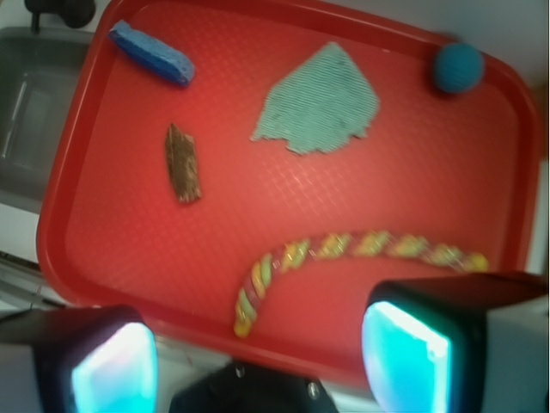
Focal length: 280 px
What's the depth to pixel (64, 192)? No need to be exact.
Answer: 23 centimeters.
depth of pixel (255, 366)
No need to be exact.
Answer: 22 centimeters.
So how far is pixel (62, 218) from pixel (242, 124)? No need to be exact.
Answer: 17 centimeters.
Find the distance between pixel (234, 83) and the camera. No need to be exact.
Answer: 24 centimeters.
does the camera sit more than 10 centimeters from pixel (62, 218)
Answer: Yes.
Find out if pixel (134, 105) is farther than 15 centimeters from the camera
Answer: Yes.
